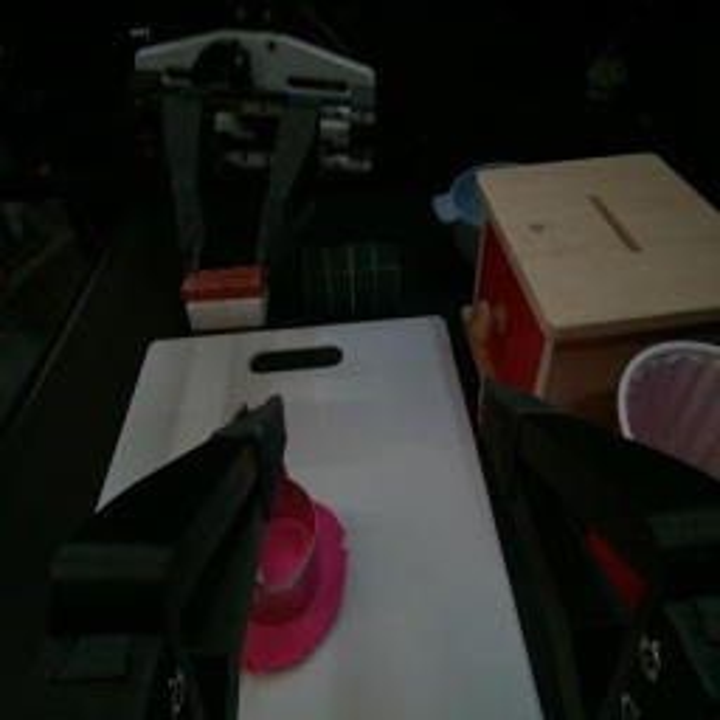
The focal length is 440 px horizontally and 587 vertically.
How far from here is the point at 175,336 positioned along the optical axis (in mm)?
431

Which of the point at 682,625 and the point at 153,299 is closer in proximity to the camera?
the point at 682,625

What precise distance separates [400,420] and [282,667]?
15.7cm

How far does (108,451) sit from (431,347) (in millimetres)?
275

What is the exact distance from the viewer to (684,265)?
0.842ft

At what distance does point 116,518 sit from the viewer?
0.080m

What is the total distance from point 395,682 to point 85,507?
0.236 metres

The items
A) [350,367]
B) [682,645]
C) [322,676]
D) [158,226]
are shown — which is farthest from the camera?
[158,226]

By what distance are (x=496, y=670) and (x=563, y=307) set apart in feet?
0.495

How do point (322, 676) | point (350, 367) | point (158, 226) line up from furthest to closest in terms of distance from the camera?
point (158, 226) → point (350, 367) → point (322, 676)

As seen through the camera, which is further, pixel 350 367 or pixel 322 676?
pixel 350 367

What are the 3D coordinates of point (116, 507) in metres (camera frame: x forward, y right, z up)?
(0.083, -0.046, -0.021)

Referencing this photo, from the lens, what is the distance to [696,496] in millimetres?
77

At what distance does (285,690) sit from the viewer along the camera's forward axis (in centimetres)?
23.4

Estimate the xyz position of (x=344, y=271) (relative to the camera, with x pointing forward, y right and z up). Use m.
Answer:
(0.420, -0.012, 0.064)

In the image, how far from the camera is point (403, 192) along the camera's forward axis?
1.911 feet

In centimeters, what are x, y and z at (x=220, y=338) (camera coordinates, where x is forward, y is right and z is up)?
(42.1, -13.0, 1.6)

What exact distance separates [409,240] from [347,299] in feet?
0.406

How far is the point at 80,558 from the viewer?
0.073 meters

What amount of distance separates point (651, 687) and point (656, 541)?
0.79 inches

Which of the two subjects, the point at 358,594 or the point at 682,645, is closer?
the point at 682,645

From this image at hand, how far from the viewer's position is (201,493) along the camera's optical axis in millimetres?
88

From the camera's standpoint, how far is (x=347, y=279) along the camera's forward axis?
1.378 feet
